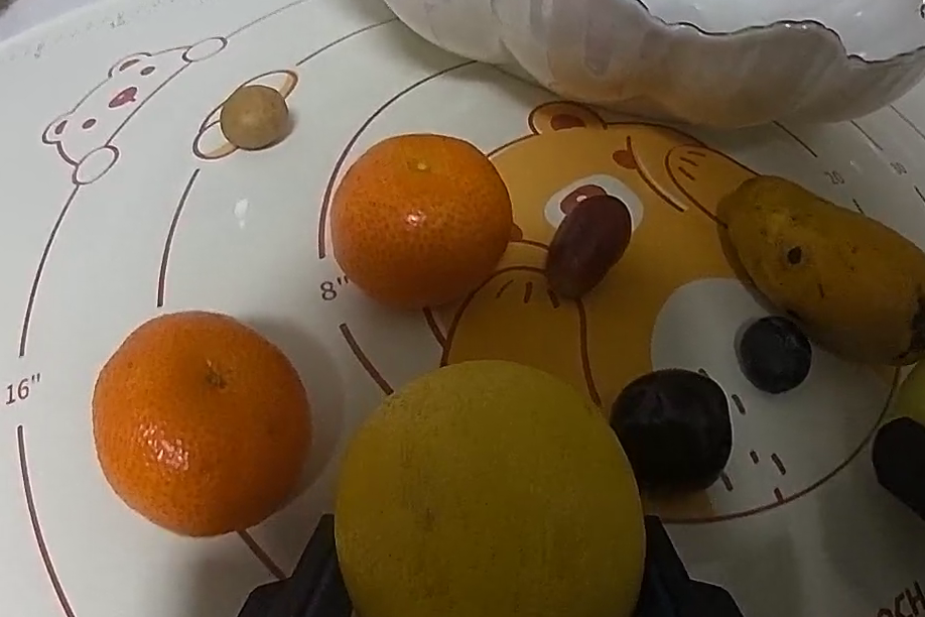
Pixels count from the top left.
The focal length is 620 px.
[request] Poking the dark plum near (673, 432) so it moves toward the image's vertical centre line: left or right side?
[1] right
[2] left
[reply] [1] right
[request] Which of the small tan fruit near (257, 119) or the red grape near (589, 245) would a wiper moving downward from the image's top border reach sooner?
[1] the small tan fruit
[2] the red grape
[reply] [1] the small tan fruit
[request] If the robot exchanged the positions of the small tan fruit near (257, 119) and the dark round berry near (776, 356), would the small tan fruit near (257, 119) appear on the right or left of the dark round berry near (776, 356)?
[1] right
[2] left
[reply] [1] right
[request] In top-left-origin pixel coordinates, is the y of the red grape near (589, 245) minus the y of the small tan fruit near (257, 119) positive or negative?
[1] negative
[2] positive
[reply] [2] positive
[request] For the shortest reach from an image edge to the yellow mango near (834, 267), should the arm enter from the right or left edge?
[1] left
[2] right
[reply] [2] right
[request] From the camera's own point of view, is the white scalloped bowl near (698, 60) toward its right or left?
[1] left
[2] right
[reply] [2] right
